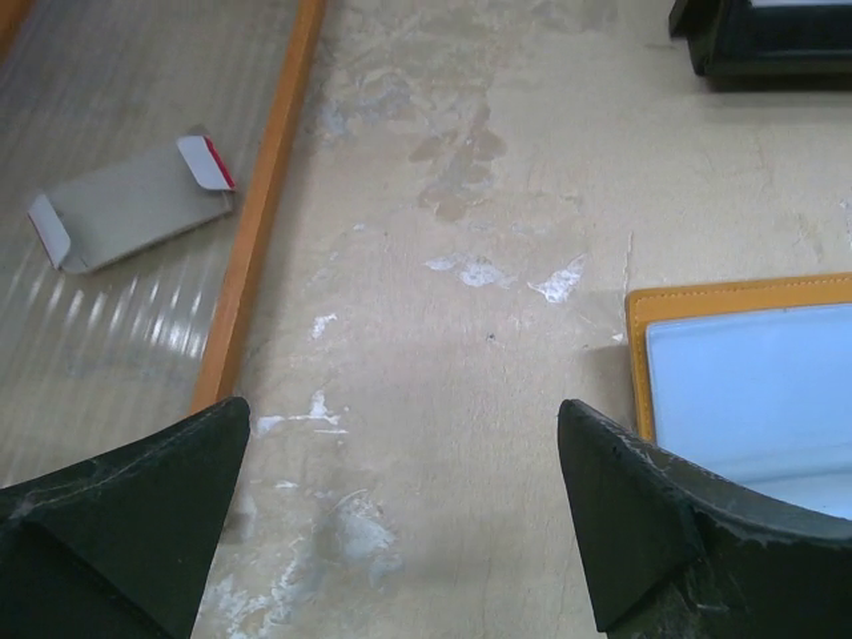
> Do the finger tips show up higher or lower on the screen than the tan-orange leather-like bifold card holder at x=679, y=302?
The finger tips are lower in the 2D image.
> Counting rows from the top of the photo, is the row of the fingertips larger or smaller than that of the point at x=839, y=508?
The row number is smaller for the fingertips.
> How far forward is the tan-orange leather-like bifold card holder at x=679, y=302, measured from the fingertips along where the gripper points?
Along the tool axis, the tan-orange leather-like bifold card holder at x=679, y=302 sits beyond the tool tip by 5.5cm.
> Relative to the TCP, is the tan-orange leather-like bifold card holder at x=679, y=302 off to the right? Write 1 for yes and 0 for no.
1
